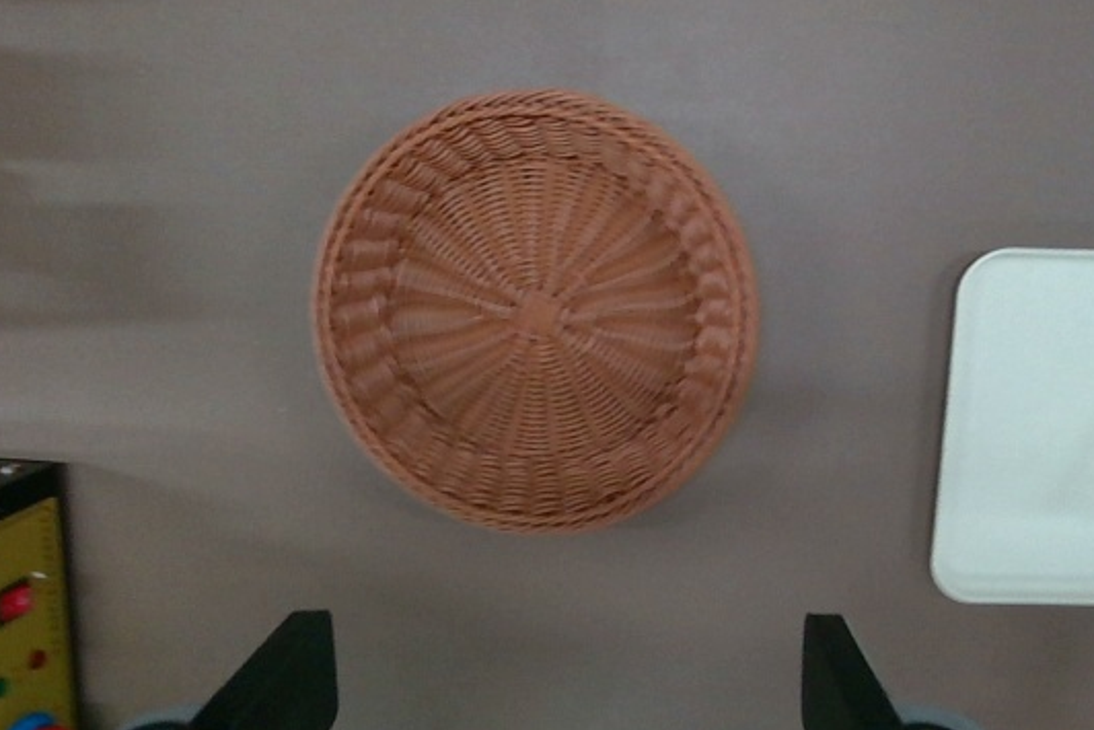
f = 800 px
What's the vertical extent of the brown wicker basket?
2.3 inches
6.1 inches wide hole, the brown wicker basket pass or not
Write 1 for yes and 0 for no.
0
